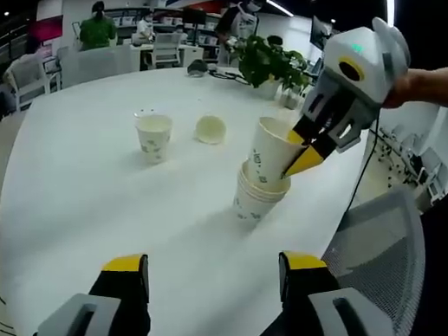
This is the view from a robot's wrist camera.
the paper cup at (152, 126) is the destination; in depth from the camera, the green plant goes closer
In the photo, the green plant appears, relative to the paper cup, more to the right.
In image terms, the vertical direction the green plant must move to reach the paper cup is down.
